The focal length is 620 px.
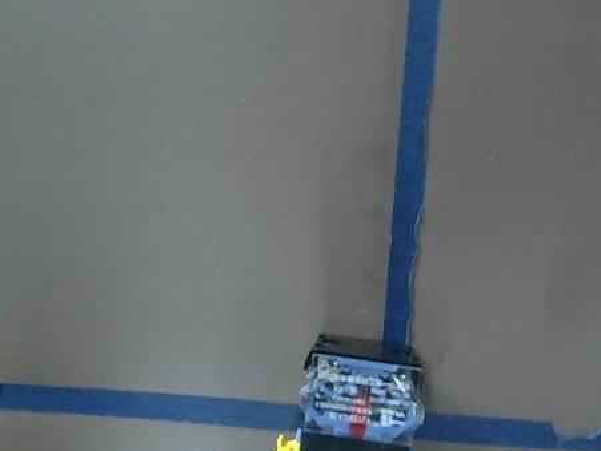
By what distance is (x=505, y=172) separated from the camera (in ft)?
0.648

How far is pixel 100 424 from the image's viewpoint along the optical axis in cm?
21.2

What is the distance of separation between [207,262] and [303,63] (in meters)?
0.072

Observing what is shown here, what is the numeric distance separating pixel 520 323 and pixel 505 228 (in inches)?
1.24

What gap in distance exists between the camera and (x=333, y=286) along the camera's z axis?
20.4cm

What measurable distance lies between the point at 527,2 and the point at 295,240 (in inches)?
4.09

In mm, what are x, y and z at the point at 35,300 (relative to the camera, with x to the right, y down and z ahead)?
(-91, 26, 212)

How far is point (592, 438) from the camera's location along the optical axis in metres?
0.200

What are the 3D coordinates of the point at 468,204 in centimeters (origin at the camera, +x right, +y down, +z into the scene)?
(5.4, -0.7, 19.9)

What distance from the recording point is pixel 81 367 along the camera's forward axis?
212mm

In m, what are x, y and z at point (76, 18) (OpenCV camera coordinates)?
(-0.073, -0.067, 0.205)

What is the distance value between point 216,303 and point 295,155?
0.056m

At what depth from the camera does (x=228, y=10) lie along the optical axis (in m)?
0.201

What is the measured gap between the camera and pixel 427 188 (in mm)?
200

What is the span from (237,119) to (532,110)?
94 mm

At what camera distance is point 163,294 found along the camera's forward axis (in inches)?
8.20

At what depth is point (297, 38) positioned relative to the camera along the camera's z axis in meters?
0.200
